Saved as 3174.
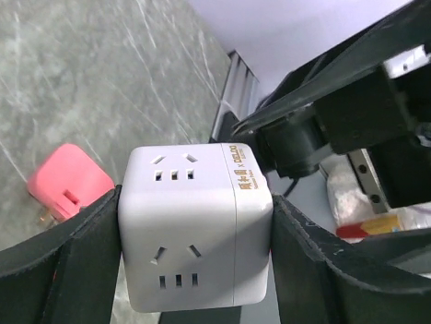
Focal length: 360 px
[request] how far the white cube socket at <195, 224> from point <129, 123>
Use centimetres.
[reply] 28.8
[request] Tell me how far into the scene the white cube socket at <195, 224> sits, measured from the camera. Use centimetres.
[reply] 13.0
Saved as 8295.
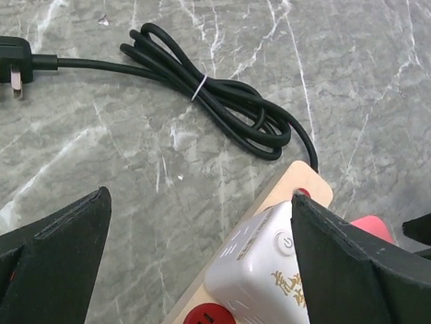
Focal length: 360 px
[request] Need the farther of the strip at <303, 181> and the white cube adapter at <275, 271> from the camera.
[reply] strip
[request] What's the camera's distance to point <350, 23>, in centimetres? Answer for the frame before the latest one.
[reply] 64.2
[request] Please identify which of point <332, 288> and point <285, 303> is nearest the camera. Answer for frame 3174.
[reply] point <332, 288>
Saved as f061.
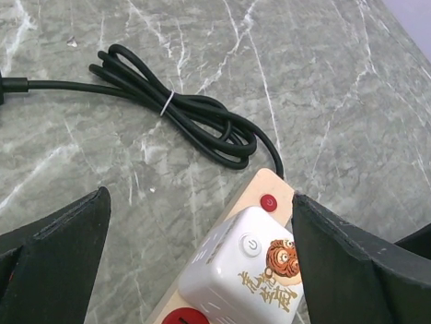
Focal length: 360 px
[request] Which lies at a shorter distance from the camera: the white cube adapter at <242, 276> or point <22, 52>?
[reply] white cube adapter at <242, 276>
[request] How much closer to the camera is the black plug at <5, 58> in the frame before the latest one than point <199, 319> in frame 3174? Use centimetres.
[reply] 13.6
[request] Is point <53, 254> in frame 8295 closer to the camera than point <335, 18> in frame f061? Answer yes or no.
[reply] yes
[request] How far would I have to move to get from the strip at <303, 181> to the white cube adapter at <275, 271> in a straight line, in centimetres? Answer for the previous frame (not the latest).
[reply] 12.5
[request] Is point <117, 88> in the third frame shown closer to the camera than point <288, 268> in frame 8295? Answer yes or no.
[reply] no
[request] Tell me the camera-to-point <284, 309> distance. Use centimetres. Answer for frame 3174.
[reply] 12.2
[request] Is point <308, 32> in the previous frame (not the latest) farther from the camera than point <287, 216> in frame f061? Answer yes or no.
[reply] yes
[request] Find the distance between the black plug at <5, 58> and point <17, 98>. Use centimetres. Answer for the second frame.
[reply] 3.2
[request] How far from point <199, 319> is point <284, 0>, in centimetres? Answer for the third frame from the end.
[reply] 53.6
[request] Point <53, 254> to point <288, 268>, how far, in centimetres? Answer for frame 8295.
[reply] 12.3
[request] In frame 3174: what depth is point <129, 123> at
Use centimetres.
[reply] 39.7
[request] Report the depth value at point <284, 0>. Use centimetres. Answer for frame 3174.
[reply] 63.3
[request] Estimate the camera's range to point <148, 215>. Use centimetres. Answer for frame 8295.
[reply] 26.3
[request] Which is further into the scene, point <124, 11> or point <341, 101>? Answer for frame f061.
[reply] point <341, 101>
